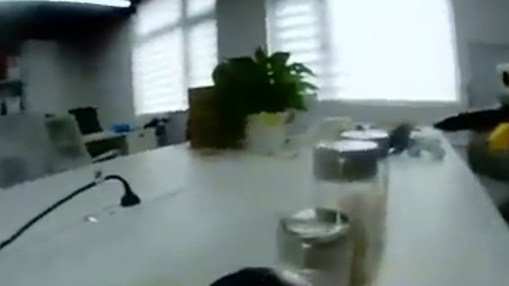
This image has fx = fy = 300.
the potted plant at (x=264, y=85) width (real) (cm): 31.4
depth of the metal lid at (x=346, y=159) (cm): 21.8
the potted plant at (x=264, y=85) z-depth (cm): 101.3
